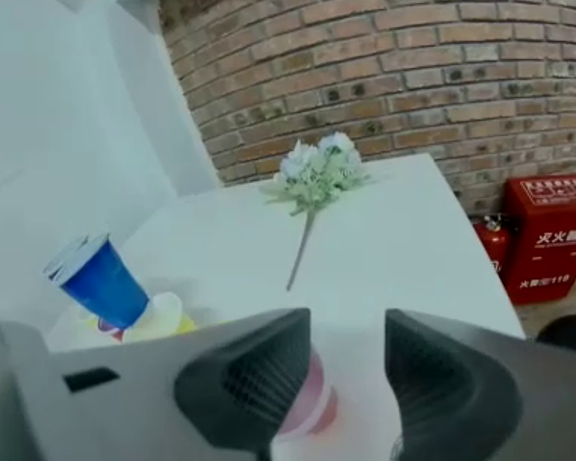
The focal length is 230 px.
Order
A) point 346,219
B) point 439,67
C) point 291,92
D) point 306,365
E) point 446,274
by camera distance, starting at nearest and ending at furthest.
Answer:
point 306,365, point 446,274, point 346,219, point 439,67, point 291,92

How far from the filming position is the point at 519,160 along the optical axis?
0.494 m

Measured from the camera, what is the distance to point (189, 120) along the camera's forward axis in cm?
77.3

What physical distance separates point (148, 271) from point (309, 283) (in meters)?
0.342

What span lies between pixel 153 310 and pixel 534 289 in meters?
1.124

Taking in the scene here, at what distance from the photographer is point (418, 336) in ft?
0.251

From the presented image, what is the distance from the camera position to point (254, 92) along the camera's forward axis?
0.656 meters

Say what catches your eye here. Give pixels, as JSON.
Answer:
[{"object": "red cup", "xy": [307, 395]}]

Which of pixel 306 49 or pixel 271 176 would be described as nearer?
pixel 306 49

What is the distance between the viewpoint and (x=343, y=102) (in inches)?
23.34

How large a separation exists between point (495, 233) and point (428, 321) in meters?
0.765

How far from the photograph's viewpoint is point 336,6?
430mm

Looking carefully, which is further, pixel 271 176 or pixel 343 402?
pixel 271 176

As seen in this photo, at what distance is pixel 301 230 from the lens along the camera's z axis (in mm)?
377

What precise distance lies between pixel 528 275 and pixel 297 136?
3.203ft

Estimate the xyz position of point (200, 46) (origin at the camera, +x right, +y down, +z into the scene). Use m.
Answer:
(-0.319, -0.571, 0.605)

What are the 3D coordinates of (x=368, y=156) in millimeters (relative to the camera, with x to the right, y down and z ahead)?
(253, -239, 675)

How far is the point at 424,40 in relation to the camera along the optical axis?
40.7 cm
